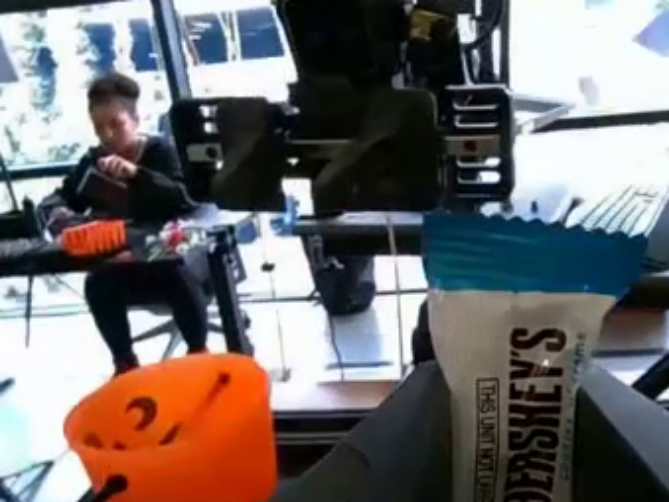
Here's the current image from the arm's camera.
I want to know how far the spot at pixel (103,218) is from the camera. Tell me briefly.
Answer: The spot at pixel (103,218) has a depth from the camera of 2.366 metres.
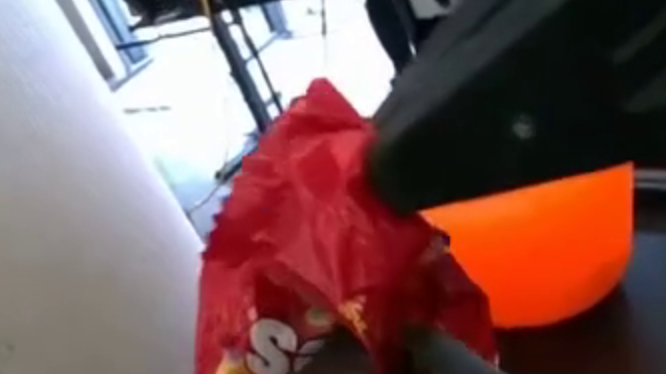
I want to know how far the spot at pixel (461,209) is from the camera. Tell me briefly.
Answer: The spot at pixel (461,209) has a depth from the camera of 0.400 metres.
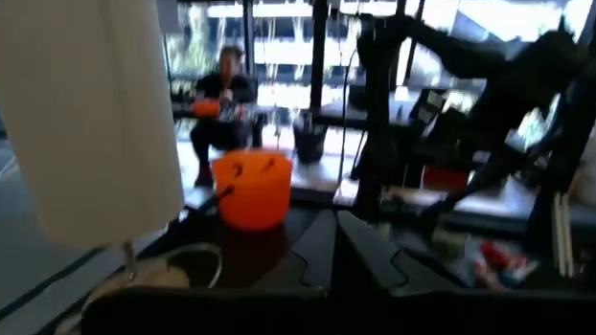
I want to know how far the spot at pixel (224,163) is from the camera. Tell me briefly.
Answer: The spot at pixel (224,163) has a depth from the camera of 0.708 metres.
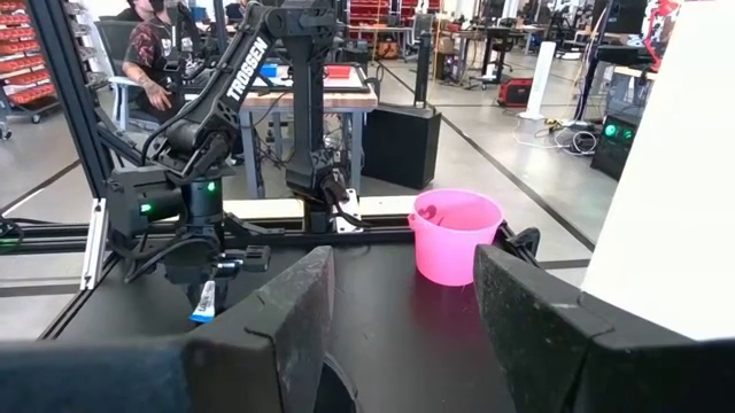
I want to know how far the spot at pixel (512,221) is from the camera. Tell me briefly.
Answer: The spot at pixel (512,221) has a depth from the camera of 2.441 metres.
